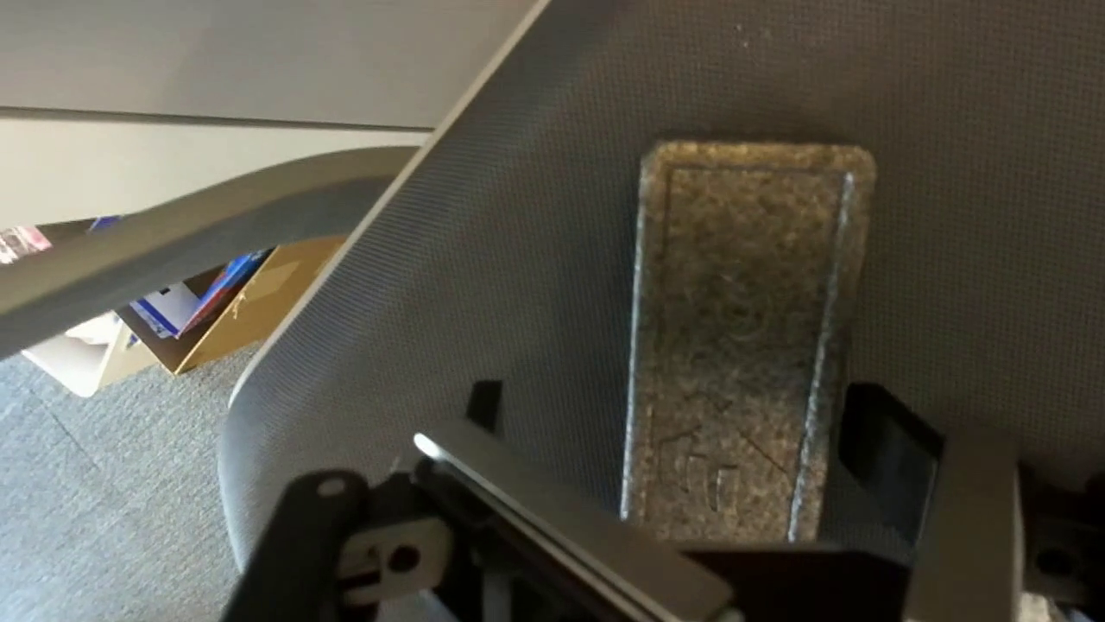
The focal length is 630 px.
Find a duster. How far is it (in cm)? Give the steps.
Location: (735, 328)
Edge pixels: (630, 335), (847, 350)
Span in the image = sqrt((847 - 630)**2 + (350 - 335)**2) = 218 px
Actual span ~ 5.2 cm
Distance = focal length * actual span / span in the image = 630 * 5.2 / 218 = 15.0 cm
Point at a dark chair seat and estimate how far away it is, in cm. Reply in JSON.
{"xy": [484, 285], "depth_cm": 18.7}
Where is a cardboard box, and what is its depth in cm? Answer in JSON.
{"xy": [249, 314], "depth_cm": 85.1}
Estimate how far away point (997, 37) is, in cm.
14.5
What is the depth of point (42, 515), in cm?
131.1
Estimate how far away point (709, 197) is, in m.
0.15
